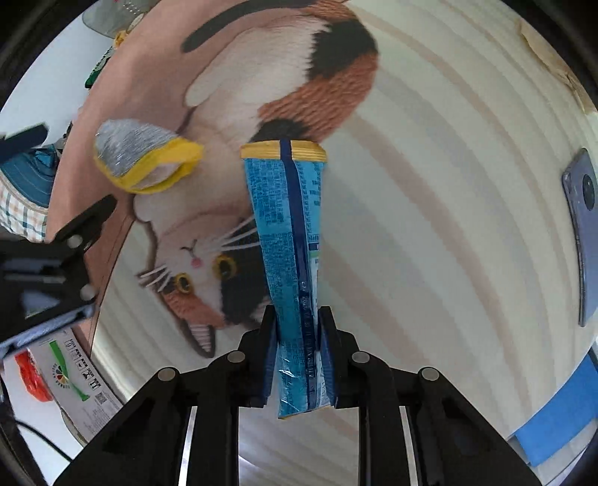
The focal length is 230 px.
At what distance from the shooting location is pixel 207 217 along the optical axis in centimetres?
14.7

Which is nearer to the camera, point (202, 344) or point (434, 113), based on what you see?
point (434, 113)

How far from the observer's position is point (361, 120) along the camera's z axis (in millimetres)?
119

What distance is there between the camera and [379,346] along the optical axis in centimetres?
14.0

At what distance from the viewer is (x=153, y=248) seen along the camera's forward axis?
16.1cm

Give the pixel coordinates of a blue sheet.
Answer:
[561,415]

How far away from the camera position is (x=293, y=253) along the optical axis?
115mm

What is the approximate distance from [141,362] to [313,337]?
20.8cm

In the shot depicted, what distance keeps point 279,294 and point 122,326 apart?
20.1 centimetres

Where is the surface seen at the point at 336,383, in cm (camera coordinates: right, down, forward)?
(1.3, 4.3, 6.7)

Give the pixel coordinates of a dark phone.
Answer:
(583, 239)

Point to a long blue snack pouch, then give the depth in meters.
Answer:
(287,224), 0.117 meters

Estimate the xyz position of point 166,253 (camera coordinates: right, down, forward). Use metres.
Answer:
(-0.102, 0.001, 0.159)

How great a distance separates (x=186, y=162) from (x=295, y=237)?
0.094 m

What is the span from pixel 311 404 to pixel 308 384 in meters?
0.019

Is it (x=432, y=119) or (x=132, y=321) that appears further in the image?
(x=132, y=321)

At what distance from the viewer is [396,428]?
1.60 inches

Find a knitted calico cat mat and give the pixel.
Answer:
(261, 123)

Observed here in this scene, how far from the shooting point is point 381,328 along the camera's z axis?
13.8cm

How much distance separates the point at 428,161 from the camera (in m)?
0.115

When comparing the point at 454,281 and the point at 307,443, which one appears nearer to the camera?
the point at 454,281
